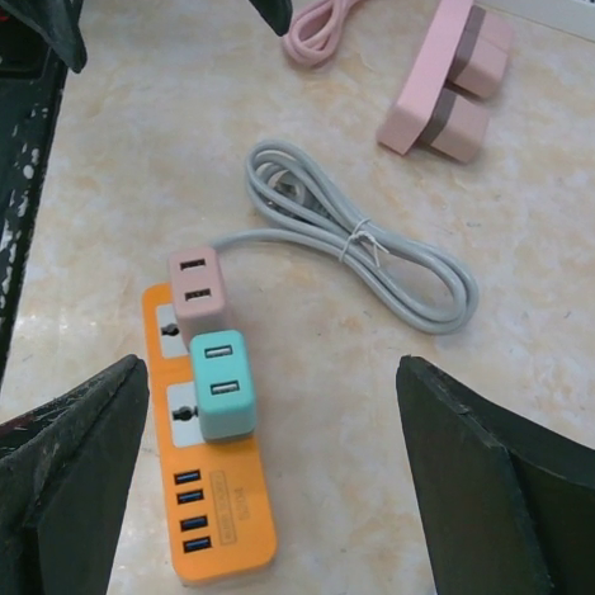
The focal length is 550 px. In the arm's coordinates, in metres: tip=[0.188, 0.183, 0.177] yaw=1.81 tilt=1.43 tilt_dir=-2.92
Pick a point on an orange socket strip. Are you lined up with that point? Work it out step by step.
Orange socket strip: at (220, 519)
Spot straight below the gripper: (244, 485)
Offset right in the image: about -0.011 m
Offset up in the image: about -0.016 m
Image right, in the arm's axes = (cos(yaw), sin(yaw)) = (cos(1.81), sin(1.81)) = (-0.237, 0.972)
Image up, in the arm's axes = (-sin(yaw), cos(yaw)) = (-0.972, -0.237)
Move = offset right * image right + offset up * image up = -0.011 * (-0.237, 0.972) + (-0.016) * (-0.972, -0.237) = (0.018, -0.007) m
New position = tip + move = (0.188, 0.183) + (0.018, -0.007) = (0.206, 0.176) m
Length of the move = sqrt(0.018^2 + (-0.007)^2) = 0.019 m
Lined up (within 0.02 m)? 0.019 < 0.02, so yes
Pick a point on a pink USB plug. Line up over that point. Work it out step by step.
Pink USB plug: at (197, 287)
Spot straight below the gripper: (244, 485)
Offset right in the image: about -0.029 m
Offset up in the image: about 0.082 m
Image right, in the arm's axes = (cos(yaw), sin(yaw)) = (cos(1.81), sin(1.81)) = (-0.237, 0.972)
Image up, in the arm's axes = (-sin(yaw), cos(yaw)) = (-0.972, -0.237)
Move = offset right * image right + offset up * image up = -0.029 * (-0.237, 0.972) + 0.082 * (-0.972, -0.237) = (-0.073, -0.048) m
New position = tip + move = (0.188, 0.183) + (-0.073, -0.048) = (0.115, 0.135) m
Length of the move = sqrt((-0.073)^2 + (-0.048)^2) = 0.087 m
Lined up to begin with (within 0.02 m)? 0.087 >= 0.02, so no
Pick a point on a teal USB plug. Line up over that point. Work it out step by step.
Teal USB plug: at (220, 367)
Spot straight below the gripper: (244, 485)
Offset right in the image: about -0.016 m
Offset up in the image: about 0.042 m
Image right, in the arm's axes = (cos(yaw), sin(yaw)) = (cos(1.81), sin(1.81)) = (-0.237, 0.972)
Image up, in the arm's axes = (-sin(yaw), cos(yaw)) = (-0.972, -0.237)
Move = offset right * image right + offset up * image up = -0.016 * (-0.237, 0.972) + 0.042 * (-0.972, -0.237) = (-0.037, -0.026) m
New position = tip + move = (0.188, 0.183) + (-0.037, -0.026) = (0.151, 0.157) m
Length of the move = sqrt((-0.037)^2 + (-0.026)^2) = 0.045 m
Lined up to begin with (within 0.02 m)? 0.045 >= 0.02, so no
